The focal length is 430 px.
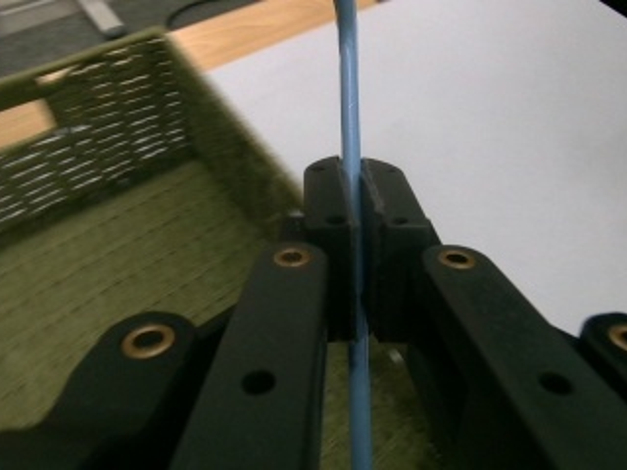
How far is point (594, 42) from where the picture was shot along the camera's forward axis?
1.749ft

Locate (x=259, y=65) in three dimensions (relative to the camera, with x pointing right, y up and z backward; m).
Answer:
(-0.056, 0.179, -0.447)

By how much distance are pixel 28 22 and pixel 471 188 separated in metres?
1.649

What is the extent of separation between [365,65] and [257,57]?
0.117m

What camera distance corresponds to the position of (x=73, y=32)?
142.9cm

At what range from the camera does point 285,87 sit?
43.3cm

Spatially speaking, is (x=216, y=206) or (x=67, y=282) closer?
(x=67, y=282)

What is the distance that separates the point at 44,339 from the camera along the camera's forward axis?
28.0cm

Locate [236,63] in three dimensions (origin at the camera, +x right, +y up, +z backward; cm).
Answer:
(-8.1, 18.0, -44.5)

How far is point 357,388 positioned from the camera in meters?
0.102

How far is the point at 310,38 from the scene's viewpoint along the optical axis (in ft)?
1.570

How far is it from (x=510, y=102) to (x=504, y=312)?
0.459 meters

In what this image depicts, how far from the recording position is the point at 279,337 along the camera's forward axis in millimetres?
61

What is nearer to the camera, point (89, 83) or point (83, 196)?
point (89, 83)

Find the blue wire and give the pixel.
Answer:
(349,118)

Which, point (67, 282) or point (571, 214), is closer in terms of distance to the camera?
point (67, 282)

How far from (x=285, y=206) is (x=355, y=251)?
0.517ft

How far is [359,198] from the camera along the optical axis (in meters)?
0.109
